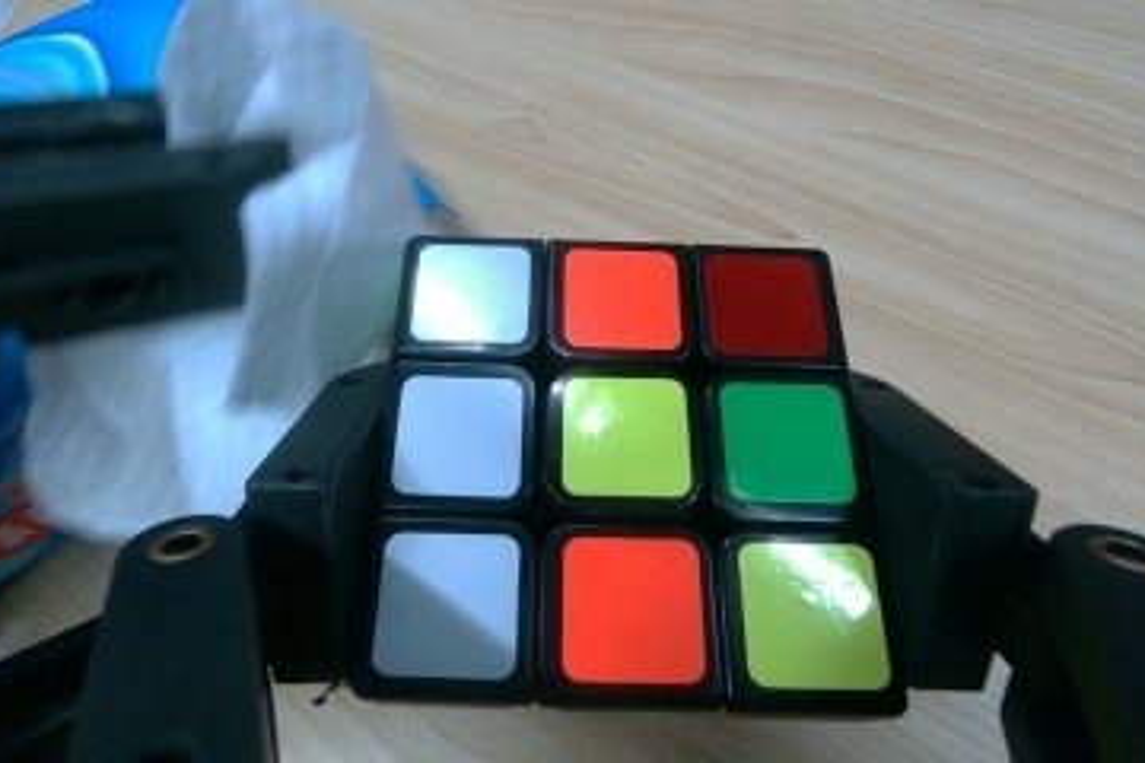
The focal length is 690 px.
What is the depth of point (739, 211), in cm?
21.5
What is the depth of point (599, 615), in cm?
6.3
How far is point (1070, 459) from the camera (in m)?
0.165
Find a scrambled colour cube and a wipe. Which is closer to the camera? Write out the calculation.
Scrambled colour cube: at (621, 468), depth ~ 7.0 cm
Wipe: at (275, 192), depth ~ 9.3 cm
Comparison: 7.0 < 9.3
Answer: scrambled colour cube
